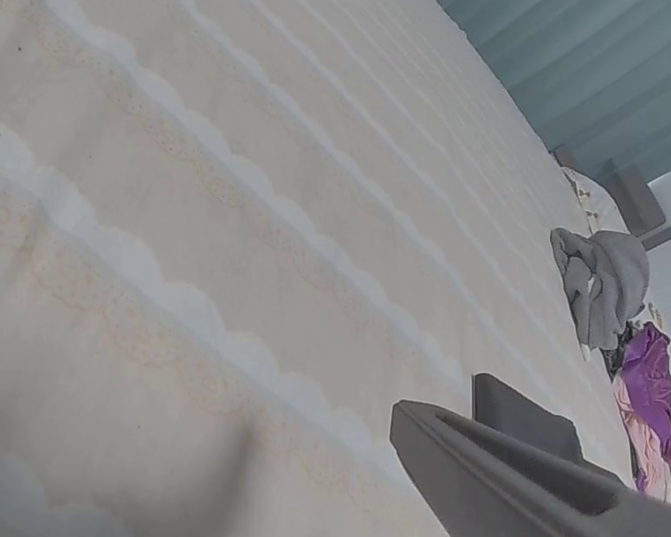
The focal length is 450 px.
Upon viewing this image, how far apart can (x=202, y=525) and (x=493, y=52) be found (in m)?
1.760

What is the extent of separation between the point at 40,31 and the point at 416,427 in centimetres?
17.8

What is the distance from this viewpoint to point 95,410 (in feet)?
0.354

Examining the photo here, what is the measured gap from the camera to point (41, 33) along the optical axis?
12.8cm

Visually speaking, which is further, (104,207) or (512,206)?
(512,206)

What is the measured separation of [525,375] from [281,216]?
28.7cm

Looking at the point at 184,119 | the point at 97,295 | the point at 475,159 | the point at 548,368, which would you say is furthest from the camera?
the point at 475,159

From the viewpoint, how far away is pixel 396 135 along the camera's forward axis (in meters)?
0.356

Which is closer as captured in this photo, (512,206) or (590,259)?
(512,206)

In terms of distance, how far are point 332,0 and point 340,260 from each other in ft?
1.004

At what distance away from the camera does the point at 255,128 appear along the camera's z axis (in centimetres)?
21.2

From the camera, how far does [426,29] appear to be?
0.709 metres

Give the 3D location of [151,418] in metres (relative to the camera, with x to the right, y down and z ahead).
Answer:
(-0.050, 0.045, 0.121)

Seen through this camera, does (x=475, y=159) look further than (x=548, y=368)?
Yes

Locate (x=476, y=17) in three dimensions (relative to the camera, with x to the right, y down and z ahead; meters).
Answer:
(0.539, -0.837, 1.455)

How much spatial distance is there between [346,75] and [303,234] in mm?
181

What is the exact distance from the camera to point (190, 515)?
12.0 cm

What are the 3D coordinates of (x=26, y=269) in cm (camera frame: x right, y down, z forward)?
(-8.3, 0.3, 10.3)

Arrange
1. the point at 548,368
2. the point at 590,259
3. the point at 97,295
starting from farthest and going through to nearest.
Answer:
the point at 590,259
the point at 548,368
the point at 97,295

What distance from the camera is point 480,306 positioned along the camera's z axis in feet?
1.174

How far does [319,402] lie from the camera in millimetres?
180

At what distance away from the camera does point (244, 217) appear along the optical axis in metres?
0.182

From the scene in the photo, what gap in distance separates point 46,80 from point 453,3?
163.2 centimetres
